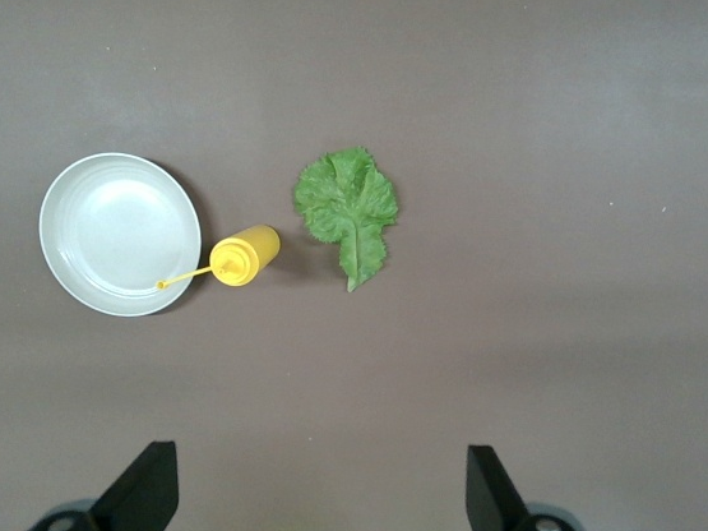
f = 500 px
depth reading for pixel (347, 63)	58 centimetres
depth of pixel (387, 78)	58 centimetres
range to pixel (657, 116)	58 centimetres
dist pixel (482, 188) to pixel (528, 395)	28 centimetres
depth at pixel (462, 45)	57 centimetres
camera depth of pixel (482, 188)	60 centimetres
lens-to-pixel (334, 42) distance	58 centimetres
